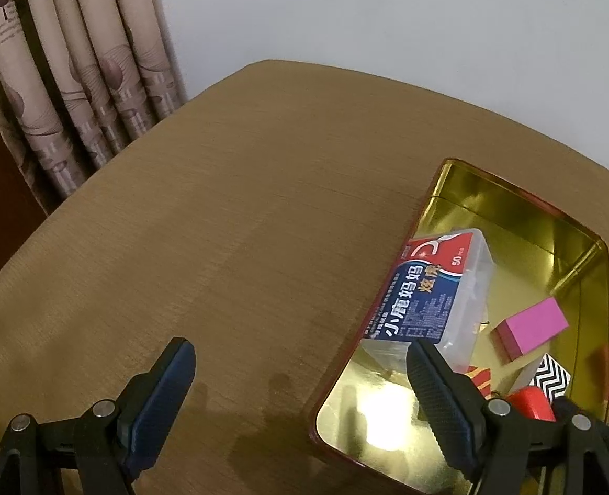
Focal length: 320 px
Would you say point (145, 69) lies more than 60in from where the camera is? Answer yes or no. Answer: no
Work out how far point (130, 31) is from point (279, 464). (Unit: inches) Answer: 33.2in
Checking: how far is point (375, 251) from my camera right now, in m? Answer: 0.258m
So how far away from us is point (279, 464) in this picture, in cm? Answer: 16.4cm
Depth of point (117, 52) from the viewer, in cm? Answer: 55.0cm
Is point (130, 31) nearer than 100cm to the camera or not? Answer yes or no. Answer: yes
